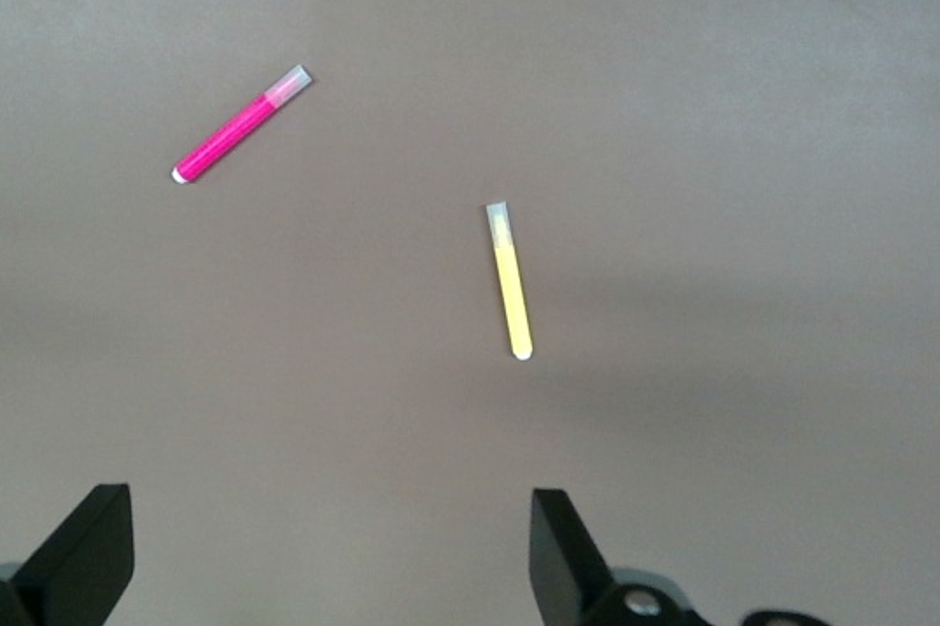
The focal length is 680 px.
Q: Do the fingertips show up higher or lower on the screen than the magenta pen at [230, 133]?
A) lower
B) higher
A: A) lower
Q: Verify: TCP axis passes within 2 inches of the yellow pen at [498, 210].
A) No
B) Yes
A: A) No
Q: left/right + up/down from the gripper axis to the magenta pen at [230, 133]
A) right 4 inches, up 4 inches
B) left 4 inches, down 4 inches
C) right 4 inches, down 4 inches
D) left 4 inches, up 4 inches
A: D) left 4 inches, up 4 inches
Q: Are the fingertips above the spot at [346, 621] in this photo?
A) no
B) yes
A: B) yes
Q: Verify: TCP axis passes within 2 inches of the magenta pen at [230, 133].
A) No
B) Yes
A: A) No
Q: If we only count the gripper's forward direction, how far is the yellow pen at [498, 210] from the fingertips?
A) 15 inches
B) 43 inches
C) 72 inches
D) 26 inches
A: A) 15 inches
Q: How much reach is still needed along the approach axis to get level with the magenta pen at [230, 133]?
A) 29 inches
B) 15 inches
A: B) 15 inches
